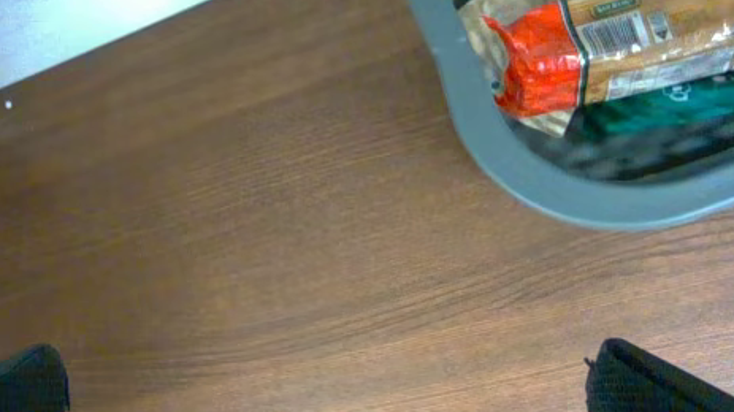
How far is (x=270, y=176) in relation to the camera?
1.794ft

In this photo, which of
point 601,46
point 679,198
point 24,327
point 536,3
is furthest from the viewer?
point 24,327

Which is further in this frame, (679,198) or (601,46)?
(601,46)

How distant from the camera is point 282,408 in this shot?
50.9cm

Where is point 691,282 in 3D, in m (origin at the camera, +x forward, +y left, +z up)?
(0.449, -0.275, -0.065)

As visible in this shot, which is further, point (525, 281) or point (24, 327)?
point (24, 327)

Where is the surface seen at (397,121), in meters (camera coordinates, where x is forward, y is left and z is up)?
(0.525, -0.030, 0.087)

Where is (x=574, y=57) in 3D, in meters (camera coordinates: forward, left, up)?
(0.366, -0.146, 0.105)

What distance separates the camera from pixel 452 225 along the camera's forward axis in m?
0.499

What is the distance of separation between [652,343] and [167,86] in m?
0.561

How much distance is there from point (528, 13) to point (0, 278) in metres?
0.652

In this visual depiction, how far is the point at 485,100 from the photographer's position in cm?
22.6

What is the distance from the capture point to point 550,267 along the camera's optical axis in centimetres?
47.5

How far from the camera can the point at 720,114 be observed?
38.3cm

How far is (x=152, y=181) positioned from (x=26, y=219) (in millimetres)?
182

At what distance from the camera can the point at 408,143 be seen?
51.9cm

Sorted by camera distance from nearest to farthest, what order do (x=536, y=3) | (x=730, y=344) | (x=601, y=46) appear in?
1. (x=601, y=46)
2. (x=536, y=3)
3. (x=730, y=344)

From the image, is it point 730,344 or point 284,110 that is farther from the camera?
point 284,110

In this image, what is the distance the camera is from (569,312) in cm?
46.6

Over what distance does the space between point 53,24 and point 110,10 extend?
0.223 ft

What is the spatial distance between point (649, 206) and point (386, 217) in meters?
0.325

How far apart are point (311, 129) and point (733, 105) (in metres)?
0.363

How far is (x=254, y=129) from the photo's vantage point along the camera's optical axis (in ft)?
1.832
